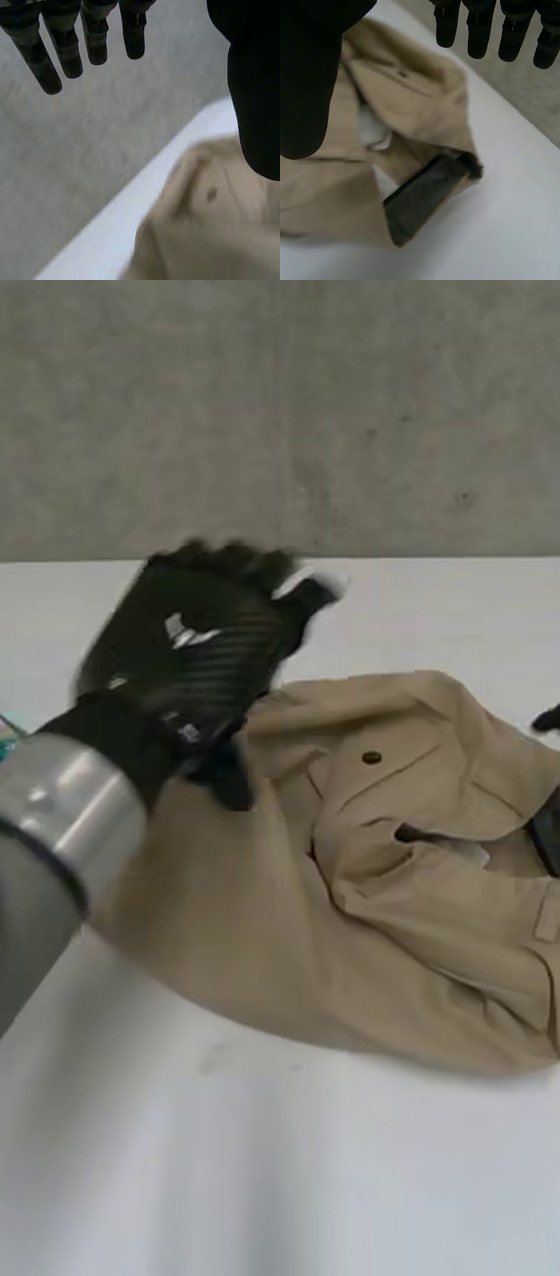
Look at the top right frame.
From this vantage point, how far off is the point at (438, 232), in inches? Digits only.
10
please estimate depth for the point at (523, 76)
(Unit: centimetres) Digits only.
63
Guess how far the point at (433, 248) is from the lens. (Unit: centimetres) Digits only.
23
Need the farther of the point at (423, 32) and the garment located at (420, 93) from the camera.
point at (423, 32)
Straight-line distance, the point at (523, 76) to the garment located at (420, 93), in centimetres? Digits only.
46
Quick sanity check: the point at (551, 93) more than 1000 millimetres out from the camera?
no
